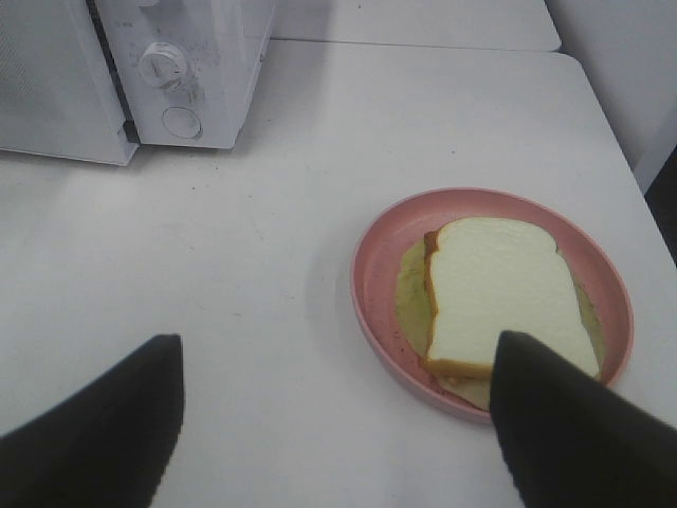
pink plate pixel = x=372, y=249
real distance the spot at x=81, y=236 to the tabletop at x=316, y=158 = 23.2 cm.
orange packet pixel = Orange packet not found.
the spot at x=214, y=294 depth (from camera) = 43.0 cm.
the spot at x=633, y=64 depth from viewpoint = 58.9 cm.
